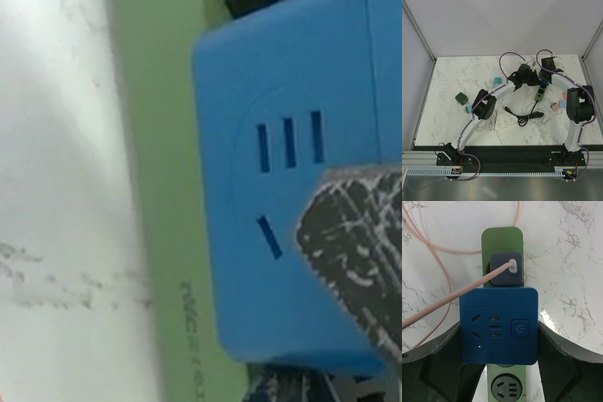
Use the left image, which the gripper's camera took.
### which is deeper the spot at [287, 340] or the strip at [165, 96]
the strip at [165, 96]

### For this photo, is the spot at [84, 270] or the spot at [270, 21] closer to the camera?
the spot at [270, 21]

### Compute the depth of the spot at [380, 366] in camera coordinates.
12 centimeters

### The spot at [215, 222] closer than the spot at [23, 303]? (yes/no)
yes

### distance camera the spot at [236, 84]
13 centimeters

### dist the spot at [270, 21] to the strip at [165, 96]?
4 centimeters

